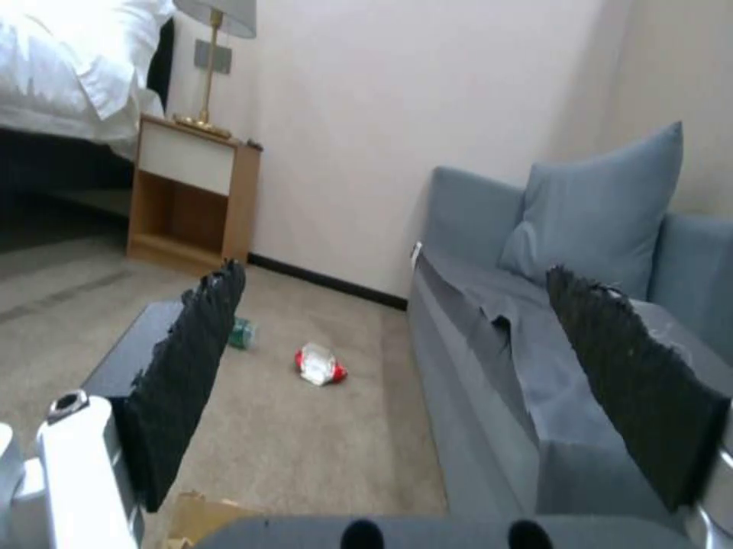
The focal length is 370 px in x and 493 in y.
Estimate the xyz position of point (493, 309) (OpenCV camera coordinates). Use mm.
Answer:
(240, 45, 707)

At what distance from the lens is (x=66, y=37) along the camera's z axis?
3.810ft

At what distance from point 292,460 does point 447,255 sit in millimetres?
978

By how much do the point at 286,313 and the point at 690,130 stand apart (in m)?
1.52

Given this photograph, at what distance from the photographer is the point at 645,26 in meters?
1.58

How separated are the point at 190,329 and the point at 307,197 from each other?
6.040 ft

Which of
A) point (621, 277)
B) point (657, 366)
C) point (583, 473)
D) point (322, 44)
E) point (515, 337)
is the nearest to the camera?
point (657, 366)

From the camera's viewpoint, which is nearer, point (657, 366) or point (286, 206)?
point (657, 366)

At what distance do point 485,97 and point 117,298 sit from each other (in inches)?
65.37

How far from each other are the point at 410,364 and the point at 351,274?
0.66 meters

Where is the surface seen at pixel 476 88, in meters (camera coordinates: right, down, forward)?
(0.527, -0.691, 1.792)

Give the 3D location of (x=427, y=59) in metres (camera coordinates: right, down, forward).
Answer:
(0.288, -0.792, 1.782)

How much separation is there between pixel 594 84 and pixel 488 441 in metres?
1.77

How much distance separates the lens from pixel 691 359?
0.258 feet

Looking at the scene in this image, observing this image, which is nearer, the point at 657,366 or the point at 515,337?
the point at 657,366

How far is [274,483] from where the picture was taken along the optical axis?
69.9 centimetres

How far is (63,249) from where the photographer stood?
1388mm

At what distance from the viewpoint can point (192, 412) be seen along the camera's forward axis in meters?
0.08

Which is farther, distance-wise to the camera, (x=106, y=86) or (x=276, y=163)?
(x=276, y=163)

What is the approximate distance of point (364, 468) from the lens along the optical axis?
2.643 ft

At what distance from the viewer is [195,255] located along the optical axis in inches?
59.68

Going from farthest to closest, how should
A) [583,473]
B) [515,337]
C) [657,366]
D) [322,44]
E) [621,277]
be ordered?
[322,44] > [621,277] > [515,337] > [583,473] > [657,366]

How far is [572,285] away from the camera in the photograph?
11.3cm
